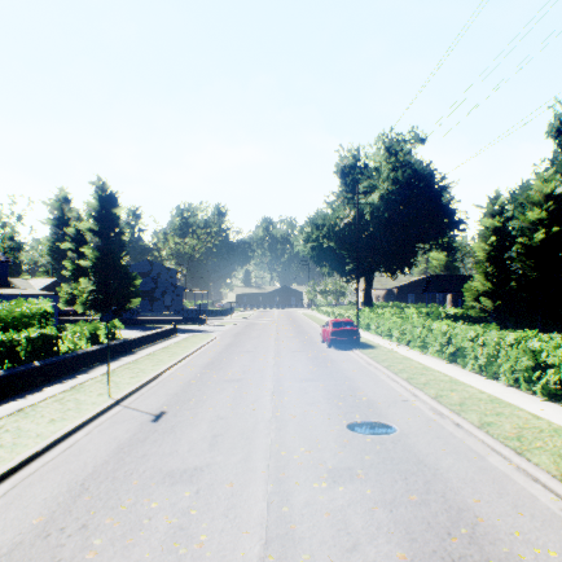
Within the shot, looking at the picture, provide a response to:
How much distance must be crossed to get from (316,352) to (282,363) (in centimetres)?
400

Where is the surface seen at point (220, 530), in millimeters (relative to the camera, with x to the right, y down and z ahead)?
(-772, 3208, 5023)

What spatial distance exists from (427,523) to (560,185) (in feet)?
175

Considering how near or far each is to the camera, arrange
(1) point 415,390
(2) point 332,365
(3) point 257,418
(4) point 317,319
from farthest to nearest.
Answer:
1. (4) point 317,319
2. (2) point 332,365
3. (1) point 415,390
4. (3) point 257,418

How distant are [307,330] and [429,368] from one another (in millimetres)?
21136

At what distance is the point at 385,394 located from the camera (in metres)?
12.5

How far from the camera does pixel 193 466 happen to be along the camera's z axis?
23.1ft

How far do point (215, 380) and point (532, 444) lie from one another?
10131 millimetres

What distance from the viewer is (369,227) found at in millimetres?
51434

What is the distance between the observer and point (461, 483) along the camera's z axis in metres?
6.34

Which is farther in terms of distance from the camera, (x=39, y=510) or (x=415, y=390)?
(x=415, y=390)

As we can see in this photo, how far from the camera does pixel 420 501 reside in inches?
226

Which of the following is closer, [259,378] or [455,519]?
[455,519]

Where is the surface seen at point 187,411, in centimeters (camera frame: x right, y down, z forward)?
(-248, 349, 1065)

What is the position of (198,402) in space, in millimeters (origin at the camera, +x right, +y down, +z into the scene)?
(-2362, 3531, 11603)

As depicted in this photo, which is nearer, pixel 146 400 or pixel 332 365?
pixel 146 400

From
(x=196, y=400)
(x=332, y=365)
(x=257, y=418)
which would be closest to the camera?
(x=257, y=418)

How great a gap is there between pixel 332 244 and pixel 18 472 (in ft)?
164

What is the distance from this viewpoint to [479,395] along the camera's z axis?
11.8 metres

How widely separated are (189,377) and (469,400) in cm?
961

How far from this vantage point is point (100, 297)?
4578 centimetres

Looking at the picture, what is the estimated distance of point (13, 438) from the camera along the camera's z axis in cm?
827

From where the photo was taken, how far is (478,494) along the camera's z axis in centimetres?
600
